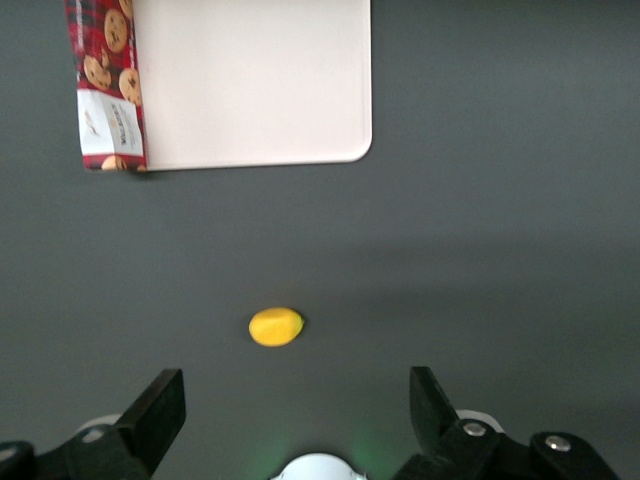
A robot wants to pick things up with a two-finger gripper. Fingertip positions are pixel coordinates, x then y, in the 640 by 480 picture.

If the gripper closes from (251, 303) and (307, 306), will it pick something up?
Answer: No

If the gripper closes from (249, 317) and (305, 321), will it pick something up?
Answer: Yes

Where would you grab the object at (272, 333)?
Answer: [[249, 319], [305, 326]]

